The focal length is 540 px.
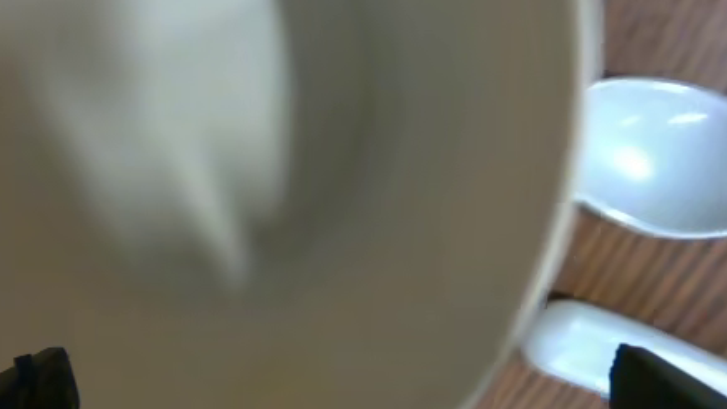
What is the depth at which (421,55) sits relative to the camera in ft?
0.408

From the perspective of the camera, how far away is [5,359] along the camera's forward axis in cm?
14.0

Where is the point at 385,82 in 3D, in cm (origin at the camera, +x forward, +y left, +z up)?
(13.2, -0.5, 3.0)

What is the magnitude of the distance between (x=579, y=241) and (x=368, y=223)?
5.3cm

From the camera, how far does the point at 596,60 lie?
12.4 cm

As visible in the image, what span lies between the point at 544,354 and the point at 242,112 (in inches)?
3.98

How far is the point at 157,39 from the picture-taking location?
140 mm

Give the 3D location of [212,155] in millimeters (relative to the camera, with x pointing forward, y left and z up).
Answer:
(148, 42, 14)

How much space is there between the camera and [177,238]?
158 millimetres

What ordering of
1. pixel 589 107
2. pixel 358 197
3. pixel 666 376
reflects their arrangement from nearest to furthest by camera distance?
pixel 666 376
pixel 589 107
pixel 358 197

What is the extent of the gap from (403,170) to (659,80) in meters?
0.059

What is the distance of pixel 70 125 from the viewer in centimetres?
15.4

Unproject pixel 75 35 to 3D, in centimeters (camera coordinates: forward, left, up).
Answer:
(14.4, 8.1, 4.7)

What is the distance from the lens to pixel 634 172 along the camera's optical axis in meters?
0.125

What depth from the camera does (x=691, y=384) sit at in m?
0.081

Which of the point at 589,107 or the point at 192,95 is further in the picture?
the point at 192,95

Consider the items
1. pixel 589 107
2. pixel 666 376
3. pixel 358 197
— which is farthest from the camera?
pixel 358 197

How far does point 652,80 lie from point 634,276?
50 millimetres

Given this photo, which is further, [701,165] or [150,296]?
[150,296]

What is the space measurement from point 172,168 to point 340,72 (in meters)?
0.056

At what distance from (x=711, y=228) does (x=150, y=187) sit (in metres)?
0.143

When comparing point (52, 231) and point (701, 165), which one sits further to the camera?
point (52, 231)

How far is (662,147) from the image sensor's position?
12.2cm
